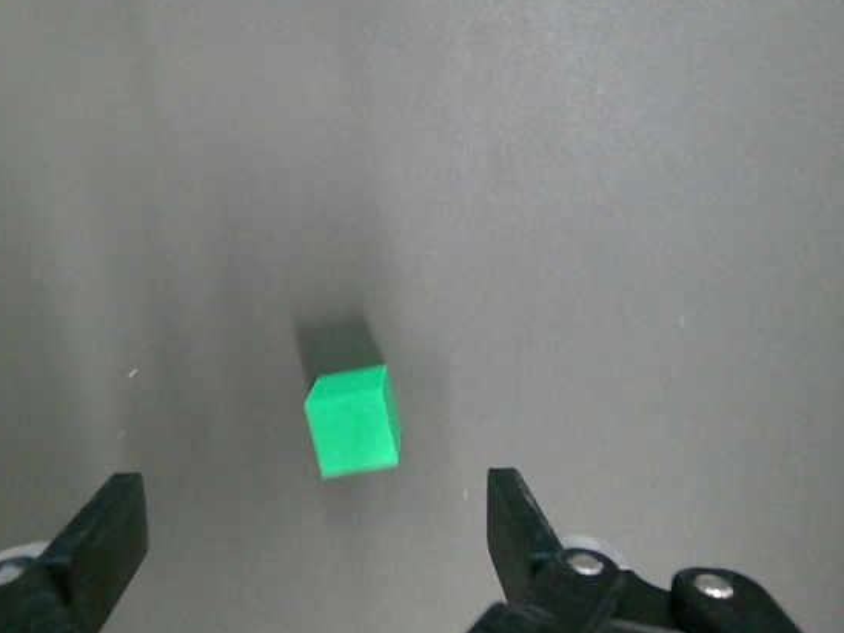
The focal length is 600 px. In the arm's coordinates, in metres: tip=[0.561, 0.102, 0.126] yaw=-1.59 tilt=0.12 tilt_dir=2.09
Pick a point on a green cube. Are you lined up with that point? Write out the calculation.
Green cube: at (351, 422)
Spot straight below the gripper: (354, 397)
Error right in the image ≈ -0.002 m
Error up in the image ≈ -0.011 m
Image right, in the arm's axes = (cos(yaw), sin(yaw)) = (cos(-1.59), sin(-1.59)) = (-0.019, -1.000)
Image up, in the arm's axes = (-sin(yaw), cos(yaw)) = (1.000, -0.019)
Move = error right × image right + error up × image up = -0.002 × (-0.019, -1.000) + (-0.011) × (1.000, -0.019) = (-0.011, 0.002) m
Target = tip + move = (0.561, 0.102) + (-0.011, 0.002) = (0.550, 0.104) m
Distance to move = √((-0.011)² + 0.002²) = 0.011 m
Lined up (within 0.02 m)? 0.011 < 0.02, so yes
